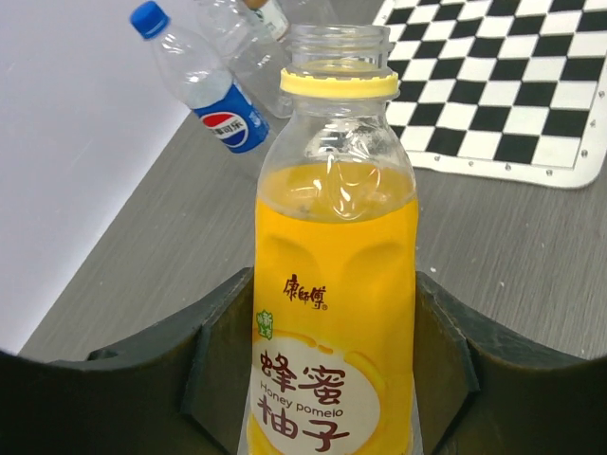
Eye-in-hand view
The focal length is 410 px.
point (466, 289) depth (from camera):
35.3 cm
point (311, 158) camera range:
10.6 cm
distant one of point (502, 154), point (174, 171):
point (174, 171)
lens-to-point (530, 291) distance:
32.6 cm
